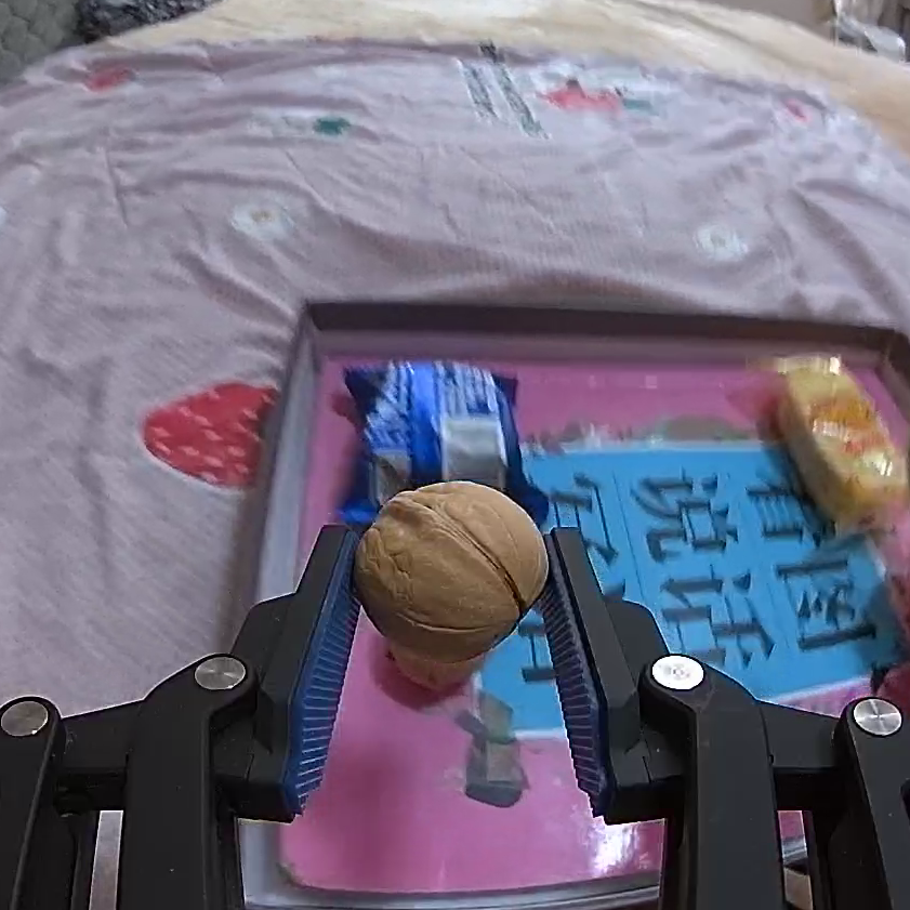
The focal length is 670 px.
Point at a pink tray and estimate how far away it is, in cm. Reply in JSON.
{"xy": [576, 833], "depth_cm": 15.6}
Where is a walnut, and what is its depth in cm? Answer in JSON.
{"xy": [448, 574], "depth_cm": 10.3}
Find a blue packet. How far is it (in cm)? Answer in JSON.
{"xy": [440, 433], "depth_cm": 23.3}
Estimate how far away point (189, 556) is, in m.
0.216
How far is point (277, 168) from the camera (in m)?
0.411
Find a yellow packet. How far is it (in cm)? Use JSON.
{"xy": [835, 438], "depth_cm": 24.4}
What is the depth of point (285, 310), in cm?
31.3
